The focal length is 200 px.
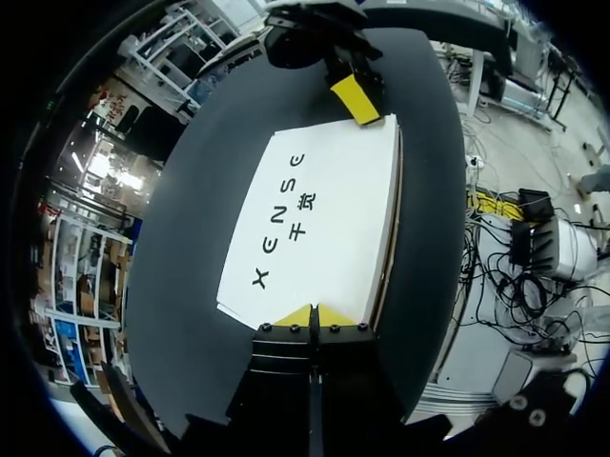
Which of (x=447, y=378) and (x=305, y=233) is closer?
(x=305, y=233)

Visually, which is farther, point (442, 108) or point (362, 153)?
point (442, 108)

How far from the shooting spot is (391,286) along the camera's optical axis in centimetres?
16.2

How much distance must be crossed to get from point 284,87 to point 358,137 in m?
0.294

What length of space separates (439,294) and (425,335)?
0.038 meters

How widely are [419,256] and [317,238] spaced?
0.307 ft

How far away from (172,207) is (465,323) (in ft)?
3.466

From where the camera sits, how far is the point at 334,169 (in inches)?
5.98

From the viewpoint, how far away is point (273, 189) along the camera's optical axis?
0.584ft

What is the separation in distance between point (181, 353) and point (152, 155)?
1751 mm

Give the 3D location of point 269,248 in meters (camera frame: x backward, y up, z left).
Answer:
(-0.157, -0.010, 0.035)

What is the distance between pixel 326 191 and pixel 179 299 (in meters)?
0.303

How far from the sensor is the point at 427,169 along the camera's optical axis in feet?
0.570

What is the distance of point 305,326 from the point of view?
3.55 inches

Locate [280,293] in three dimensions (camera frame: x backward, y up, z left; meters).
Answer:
(-0.139, -0.042, 0.024)

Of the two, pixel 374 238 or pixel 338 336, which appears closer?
pixel 338 336

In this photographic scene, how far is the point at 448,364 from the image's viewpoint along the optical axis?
569 mm

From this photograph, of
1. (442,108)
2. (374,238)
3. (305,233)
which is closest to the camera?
(374,238)

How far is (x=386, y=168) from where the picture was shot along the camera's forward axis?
0.132m

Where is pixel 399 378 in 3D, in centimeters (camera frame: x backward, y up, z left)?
(-13.3, -12.8, -7.7)

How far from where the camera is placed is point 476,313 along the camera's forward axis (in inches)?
22.96

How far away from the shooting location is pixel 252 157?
0.930 feet

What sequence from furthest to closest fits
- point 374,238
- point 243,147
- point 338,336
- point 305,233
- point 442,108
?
point 243,147 → point 442,108 → point 305,233 → point 374,238 → point 338,336
